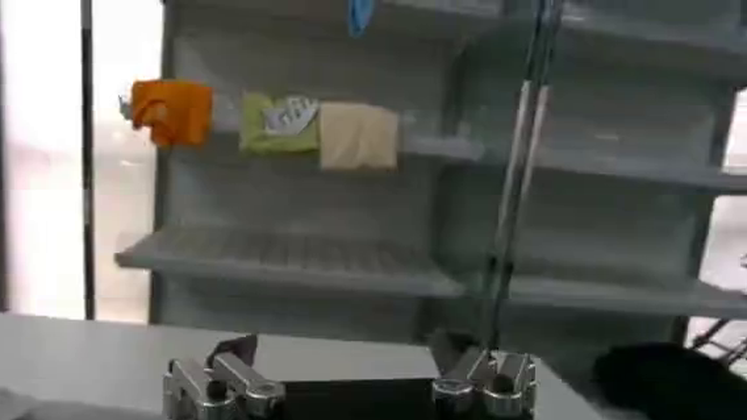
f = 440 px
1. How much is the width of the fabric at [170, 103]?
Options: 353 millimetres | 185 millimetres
185 millimetres
